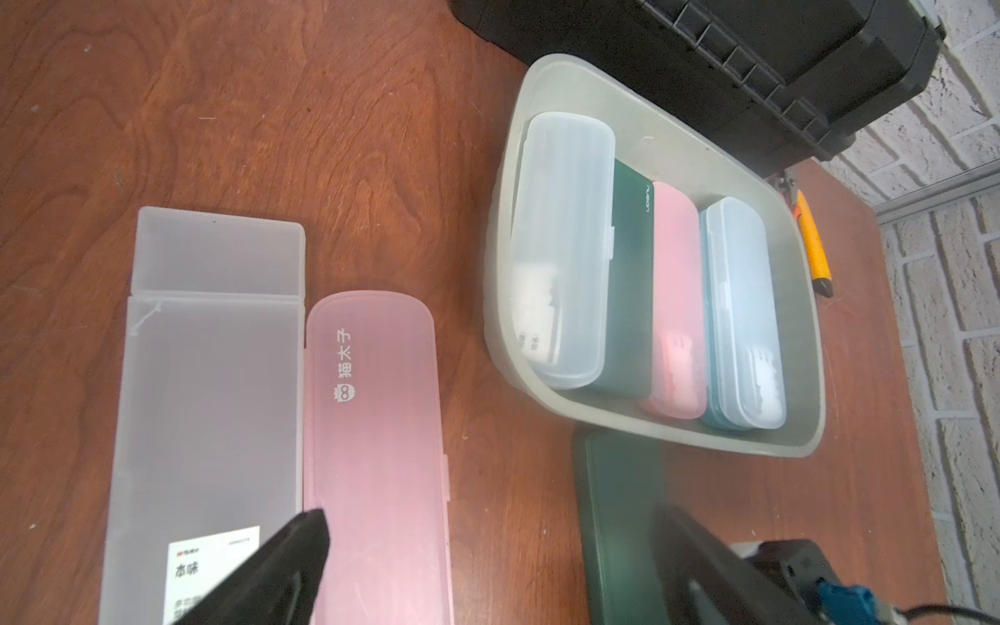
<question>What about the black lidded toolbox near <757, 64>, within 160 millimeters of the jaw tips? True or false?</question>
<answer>false</answer>
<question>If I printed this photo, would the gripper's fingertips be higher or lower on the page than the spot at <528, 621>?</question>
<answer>higher</answer>
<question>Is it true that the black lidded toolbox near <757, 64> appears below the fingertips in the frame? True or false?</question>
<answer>false</answer>
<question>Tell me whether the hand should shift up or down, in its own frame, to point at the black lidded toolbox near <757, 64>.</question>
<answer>up</answer>
